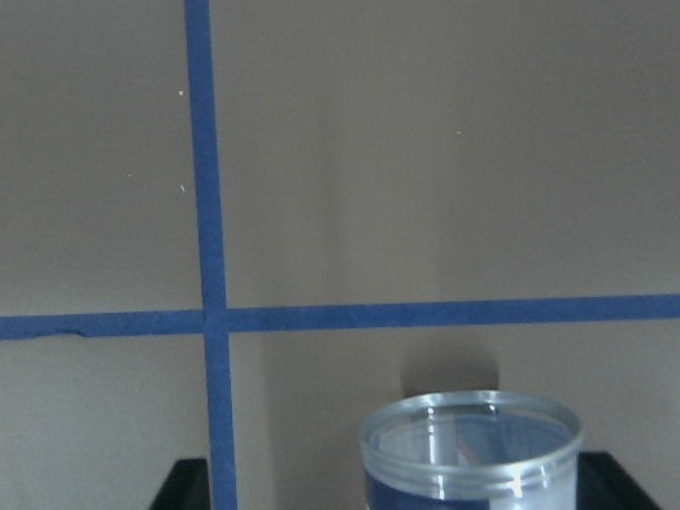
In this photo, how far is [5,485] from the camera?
0.826 feet

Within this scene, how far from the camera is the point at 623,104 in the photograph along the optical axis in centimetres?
24.2

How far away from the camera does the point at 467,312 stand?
246 mm

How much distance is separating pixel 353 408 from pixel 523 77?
0.496ft

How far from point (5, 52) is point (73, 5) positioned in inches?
1.33

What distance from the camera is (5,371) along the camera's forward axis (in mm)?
250

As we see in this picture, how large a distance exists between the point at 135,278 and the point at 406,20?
5.99 inches

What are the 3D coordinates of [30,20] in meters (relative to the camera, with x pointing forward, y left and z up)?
(0.245, 0.126, 0.096)

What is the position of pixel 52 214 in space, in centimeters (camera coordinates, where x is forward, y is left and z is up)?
(24.7, 11.8, 1.7)

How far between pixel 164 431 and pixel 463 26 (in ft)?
0.675

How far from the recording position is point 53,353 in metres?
0.250

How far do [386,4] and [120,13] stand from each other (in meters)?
0.108

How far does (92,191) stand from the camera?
24.7 centimetres

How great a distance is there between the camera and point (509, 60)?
24.2 centimetres

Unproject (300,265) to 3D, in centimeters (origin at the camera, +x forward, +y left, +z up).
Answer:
(24.6, 1.6, -0.4)

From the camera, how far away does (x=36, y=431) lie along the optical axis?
9.87 inches

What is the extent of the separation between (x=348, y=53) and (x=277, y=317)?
11.1 cm

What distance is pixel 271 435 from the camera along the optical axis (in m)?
0.249
